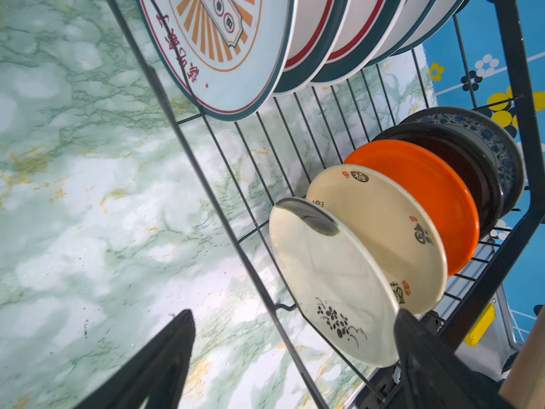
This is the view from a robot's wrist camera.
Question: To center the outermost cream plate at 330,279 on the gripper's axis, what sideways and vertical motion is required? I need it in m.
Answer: Right 0.034 m, then down 0.061 m.

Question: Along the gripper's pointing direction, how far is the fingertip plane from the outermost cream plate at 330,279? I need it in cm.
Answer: 8.0 cm.

